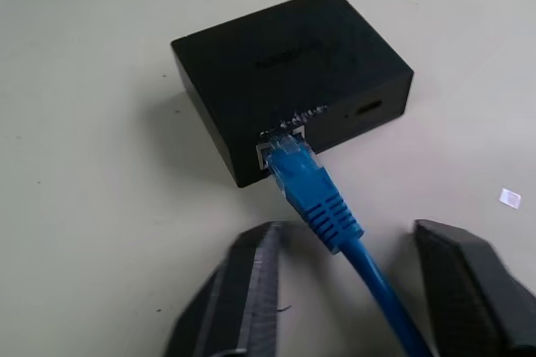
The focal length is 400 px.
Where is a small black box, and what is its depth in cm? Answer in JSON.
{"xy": [294, 63], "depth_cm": 11.3}
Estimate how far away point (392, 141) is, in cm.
12.4
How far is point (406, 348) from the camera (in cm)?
8.7
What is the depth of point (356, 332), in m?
0.095
